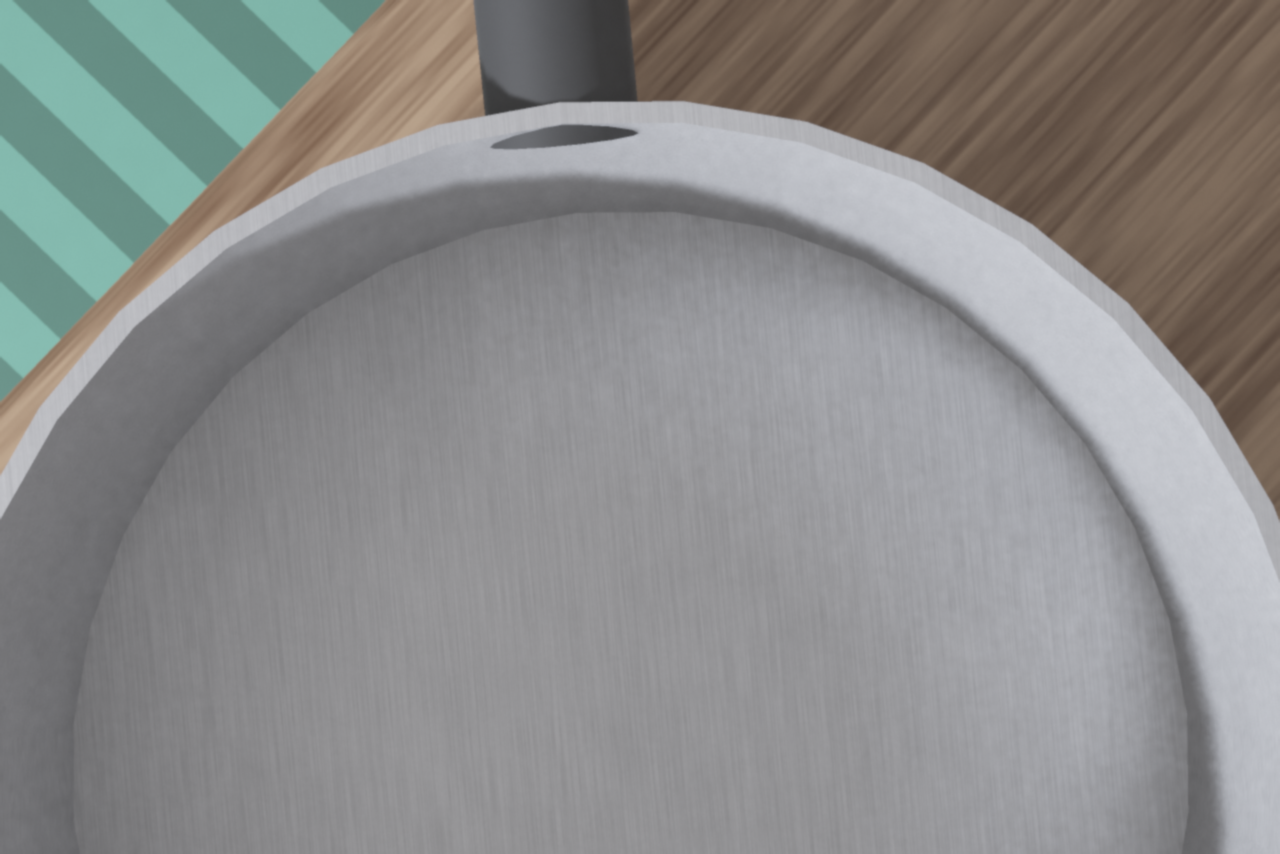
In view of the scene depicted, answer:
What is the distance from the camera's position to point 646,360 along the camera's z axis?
25.79 inches

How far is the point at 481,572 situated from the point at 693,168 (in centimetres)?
9.5

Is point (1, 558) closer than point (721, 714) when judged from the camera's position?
Yes

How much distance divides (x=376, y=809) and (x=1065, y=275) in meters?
0.173

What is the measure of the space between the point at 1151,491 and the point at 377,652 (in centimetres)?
13.4

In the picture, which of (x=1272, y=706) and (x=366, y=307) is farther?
(x=366, y=307)

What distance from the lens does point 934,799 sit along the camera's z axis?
2.141 ft

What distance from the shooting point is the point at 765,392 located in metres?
0.655

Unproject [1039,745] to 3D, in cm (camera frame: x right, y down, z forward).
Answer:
(6.7, 5.4, 65.3)

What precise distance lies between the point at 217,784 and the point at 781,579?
0.101 m

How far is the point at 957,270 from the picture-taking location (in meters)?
0.605

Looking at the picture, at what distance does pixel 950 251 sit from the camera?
1.934ft

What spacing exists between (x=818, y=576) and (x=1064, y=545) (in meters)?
0.042

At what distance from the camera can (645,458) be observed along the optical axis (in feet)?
2.147

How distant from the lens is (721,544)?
0.654m

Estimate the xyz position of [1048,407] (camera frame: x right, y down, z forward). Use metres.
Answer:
(0.069, -0.003, 0.655)

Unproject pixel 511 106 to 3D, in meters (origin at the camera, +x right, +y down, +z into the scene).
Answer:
(-0.018, -0.045, 0.547)

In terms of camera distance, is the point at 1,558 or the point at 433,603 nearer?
the point at 1,558

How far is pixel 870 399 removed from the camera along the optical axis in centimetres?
65.5

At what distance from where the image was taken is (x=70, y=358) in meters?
0.659

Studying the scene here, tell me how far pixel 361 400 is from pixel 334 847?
0.075m
